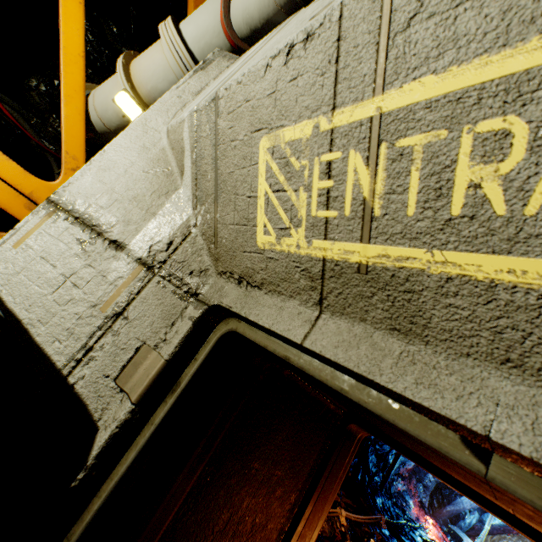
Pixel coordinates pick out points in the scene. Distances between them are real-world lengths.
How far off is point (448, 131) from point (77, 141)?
333 cm

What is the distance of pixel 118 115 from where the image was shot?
8.59ft

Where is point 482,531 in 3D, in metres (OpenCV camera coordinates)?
(13.57, 16.73, 17.41)

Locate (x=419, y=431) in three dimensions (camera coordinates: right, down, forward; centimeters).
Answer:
(33, 35, 59)

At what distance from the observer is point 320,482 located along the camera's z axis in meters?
1.91

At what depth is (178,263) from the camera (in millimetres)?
1322

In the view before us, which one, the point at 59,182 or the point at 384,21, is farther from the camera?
the point at 59,182

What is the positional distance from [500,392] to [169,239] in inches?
52.8

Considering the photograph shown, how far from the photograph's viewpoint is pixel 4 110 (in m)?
2.68

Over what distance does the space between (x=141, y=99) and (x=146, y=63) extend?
0.29 m

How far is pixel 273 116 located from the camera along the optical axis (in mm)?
895

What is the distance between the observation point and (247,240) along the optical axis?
1.06 metres

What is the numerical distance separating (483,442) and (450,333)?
7.7 inches

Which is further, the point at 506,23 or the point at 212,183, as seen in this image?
the point at 212,183

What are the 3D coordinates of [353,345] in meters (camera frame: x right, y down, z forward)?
(0.21, 0.19, 0.68)

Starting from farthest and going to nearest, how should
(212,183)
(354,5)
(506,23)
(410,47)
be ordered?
(212,183), (354,5), (410,47), (506,23)

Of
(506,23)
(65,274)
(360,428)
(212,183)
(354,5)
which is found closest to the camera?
(506,23)

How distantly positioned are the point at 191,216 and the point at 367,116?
1.02 meters

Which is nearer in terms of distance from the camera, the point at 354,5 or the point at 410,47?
the point at 410,47

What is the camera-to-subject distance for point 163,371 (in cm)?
110

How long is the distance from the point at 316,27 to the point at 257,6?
128 cm

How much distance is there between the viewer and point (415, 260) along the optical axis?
1.92 feet

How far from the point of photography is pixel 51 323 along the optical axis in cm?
124
